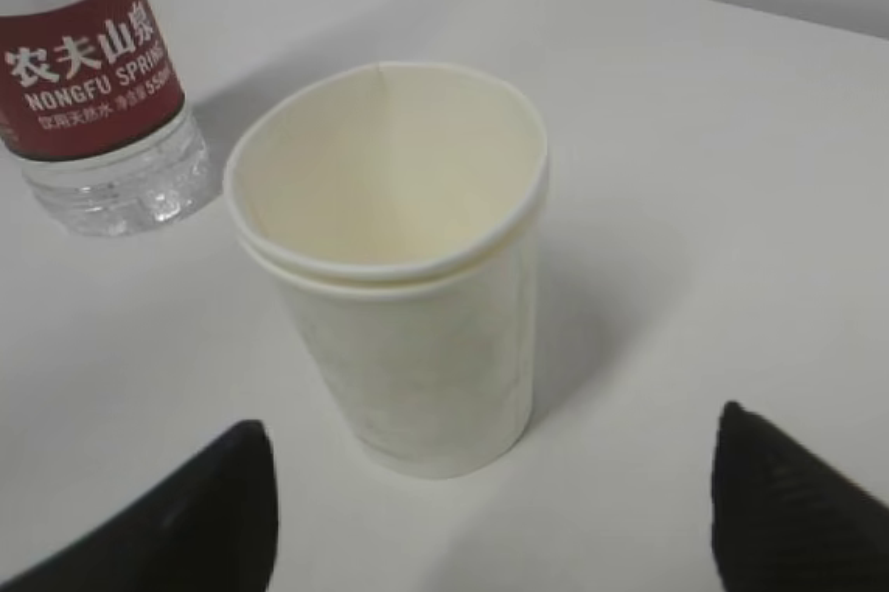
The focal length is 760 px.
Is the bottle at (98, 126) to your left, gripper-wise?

Yes.

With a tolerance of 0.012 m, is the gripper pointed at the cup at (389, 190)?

No.

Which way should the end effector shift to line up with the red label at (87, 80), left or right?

left

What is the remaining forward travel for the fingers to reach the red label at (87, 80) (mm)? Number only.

155

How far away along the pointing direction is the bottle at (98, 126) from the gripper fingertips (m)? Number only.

0.158

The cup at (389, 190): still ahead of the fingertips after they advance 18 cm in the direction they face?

No.

